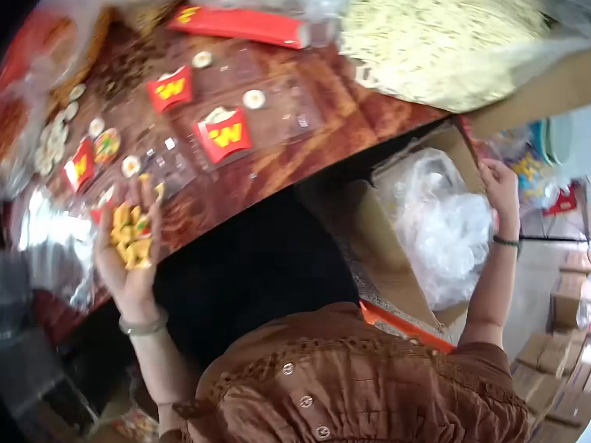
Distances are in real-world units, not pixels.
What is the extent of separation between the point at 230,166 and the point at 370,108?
0.899ft

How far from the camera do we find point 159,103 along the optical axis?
319 millimetres

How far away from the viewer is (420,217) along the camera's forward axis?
68.5 cm

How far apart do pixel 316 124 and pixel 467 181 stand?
789 mm

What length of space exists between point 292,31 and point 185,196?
1.203 feet

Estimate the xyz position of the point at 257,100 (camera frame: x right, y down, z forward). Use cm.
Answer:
(-6.5, -19.0, 34.4)

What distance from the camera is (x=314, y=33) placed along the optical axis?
37.3 centimetres

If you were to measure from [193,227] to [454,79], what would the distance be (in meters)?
0.54

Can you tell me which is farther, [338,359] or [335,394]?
[338,359]

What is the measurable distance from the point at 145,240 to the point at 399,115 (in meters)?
0.48

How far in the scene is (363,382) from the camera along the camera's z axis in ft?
0.56

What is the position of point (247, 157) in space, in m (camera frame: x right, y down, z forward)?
(-0.076, -0.098, 0.358)

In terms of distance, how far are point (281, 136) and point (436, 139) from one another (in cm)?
77.3

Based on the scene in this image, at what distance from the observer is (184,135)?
32.9 centimetres

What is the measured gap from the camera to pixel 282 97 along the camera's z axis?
364 mm

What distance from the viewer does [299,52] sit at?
380 mm

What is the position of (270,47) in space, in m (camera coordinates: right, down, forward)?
(-0.061, -0.330, 0.370)

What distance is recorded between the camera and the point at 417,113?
1.406 feet

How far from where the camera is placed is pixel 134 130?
31.3cm
